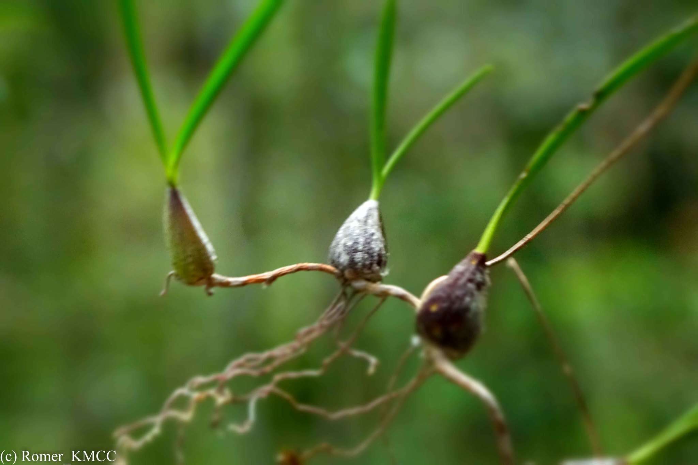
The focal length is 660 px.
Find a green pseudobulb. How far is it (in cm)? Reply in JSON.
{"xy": [187, 241], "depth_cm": 10.3}
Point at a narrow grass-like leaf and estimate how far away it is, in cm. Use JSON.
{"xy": [430, 122], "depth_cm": 11.4}
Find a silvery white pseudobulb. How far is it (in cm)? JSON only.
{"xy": [361, 245], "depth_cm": 10.9}
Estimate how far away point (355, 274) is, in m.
0.109
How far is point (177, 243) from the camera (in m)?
0.103
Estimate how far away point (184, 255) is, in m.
0.104
